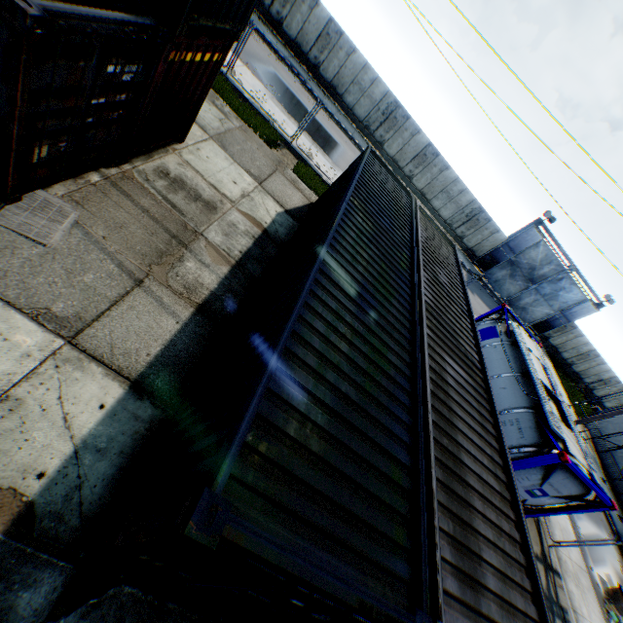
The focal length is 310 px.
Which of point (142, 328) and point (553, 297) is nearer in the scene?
point (142, 328)

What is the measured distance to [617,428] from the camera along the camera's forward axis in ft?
82.2

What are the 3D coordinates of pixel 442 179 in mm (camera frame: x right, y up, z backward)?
(10889, 10970, -25906)

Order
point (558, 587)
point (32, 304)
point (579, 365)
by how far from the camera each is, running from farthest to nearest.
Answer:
point (579, 365) > point (558, 587) > point (32, 304)

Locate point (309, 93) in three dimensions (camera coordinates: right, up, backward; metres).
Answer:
(-0.17, 15.08, -21.59)

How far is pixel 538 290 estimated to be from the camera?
2973 centimetres

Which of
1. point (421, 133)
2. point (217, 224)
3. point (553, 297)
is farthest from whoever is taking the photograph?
point (553, 297)

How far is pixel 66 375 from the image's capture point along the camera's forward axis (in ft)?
14.8

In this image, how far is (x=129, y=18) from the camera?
4.65 metres

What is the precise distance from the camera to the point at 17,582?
3.33 metres

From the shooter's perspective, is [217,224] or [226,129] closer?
[217,224]

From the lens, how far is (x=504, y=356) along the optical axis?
11.8m

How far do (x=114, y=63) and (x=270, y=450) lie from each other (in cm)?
620

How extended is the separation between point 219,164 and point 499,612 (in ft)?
37.3

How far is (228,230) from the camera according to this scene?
27.8ft

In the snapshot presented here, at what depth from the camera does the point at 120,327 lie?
5332 millimetres

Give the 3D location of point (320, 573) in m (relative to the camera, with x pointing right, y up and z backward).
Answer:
(0.07, -2.05, -2.44)

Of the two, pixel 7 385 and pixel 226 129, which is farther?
pixel 226 129

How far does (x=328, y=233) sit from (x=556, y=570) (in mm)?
14686

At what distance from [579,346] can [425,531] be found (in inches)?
1556

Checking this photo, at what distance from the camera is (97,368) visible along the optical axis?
4.81 m

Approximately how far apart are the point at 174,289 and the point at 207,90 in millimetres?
5415

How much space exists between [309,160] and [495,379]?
40.7 ft
